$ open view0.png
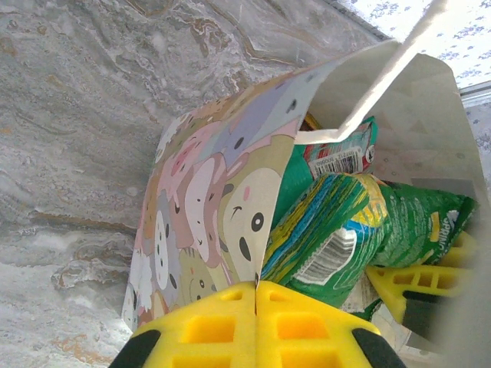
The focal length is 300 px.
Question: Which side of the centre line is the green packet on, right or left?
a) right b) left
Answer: a)

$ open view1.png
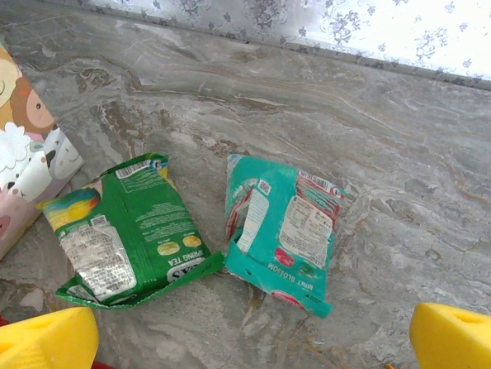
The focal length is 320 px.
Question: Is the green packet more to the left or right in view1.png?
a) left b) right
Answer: a)

